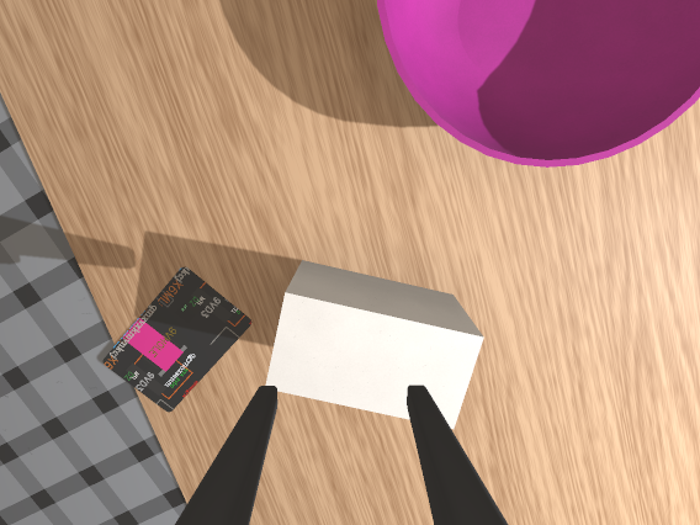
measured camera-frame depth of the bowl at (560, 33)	188 millimeters
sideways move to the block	13 millimeters right
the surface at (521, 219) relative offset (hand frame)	103 millimeters right / 50 millimeters up / 87 millimeters forward
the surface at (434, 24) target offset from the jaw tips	47 millimeters right / 151 millimeters up / 82 millimeters forward
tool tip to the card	141 millimeters
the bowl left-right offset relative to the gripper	112 millimeters right
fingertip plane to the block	36 millimeters
